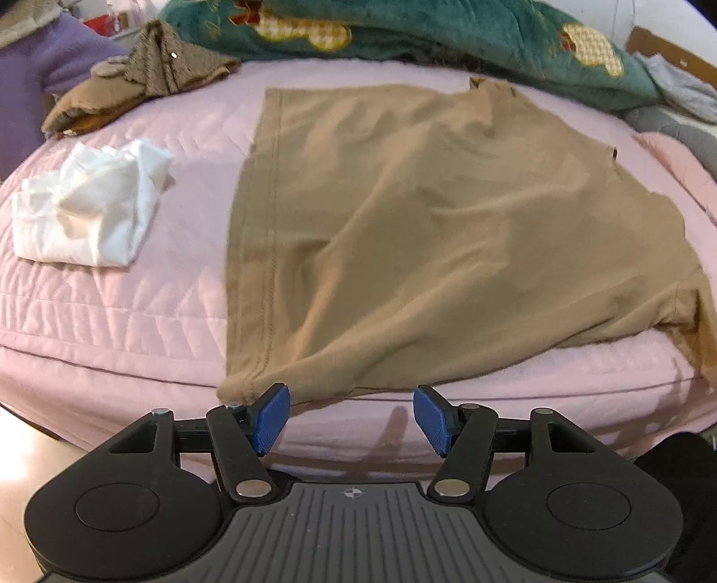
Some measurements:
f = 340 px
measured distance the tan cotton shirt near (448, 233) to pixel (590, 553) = 233 millimetres
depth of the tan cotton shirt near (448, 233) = 244 millimetres
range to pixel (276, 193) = 269 millimetres
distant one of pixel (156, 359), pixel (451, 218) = pixel (451, 218)
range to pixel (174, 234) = 239 millimetres
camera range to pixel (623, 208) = 315 millimetres
